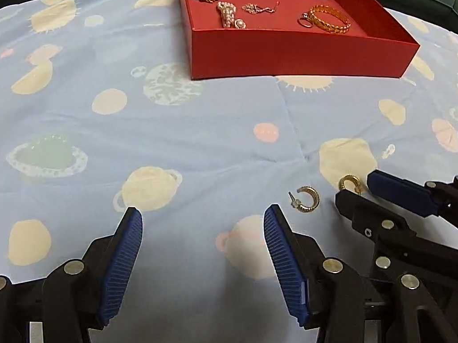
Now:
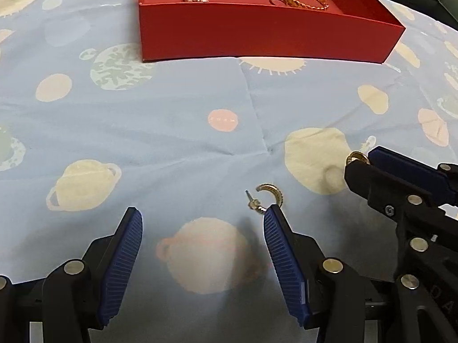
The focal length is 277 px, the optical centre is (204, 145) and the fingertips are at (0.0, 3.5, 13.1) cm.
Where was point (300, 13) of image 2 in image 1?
[328, 37]
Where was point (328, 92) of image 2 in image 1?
[353, 106]
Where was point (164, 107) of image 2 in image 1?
[214, 121]
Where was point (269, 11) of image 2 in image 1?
[302, 36]
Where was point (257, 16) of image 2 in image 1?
[293, 41]
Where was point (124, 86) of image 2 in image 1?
[177, 102]
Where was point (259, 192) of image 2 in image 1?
[299, 193]
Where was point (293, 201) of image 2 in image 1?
[327, 201]
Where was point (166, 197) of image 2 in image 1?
[221, 198]
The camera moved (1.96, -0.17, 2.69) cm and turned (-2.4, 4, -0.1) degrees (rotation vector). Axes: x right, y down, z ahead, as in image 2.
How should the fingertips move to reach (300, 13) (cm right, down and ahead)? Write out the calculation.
In image 1: (328, 37)
Lens distortion: too large to triangulate
Estimated depth ≈ 17.6 cm
Right of the camera ≈ 6.9 cm
Down from the camera ≈ -9.6 cm
Offset = (right, down, depth) − fingertips = (6.9, -9.6, 17.6) − (0.0, 3.5, 13.1) = (6.9, -13.1, 4.5) cm
If I closed now, would that point be between the fingertips? no
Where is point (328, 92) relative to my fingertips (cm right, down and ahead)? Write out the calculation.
In image 1: (353, 106)
Lens distortion: too large to triangulate
Estimated depth ≈ 19.9 cm
Right of the camera ≈ 9.7 cm
Down from the camera ≈ -4.1 cm
Offset = (right, down, depth) − fingertips = (9.7, -4.1, 19.9) − (0.0, 3.5, 13.1) = (9.7, -7.6, 6.8) cm
If I closed now, would that point be between the fingertips? no
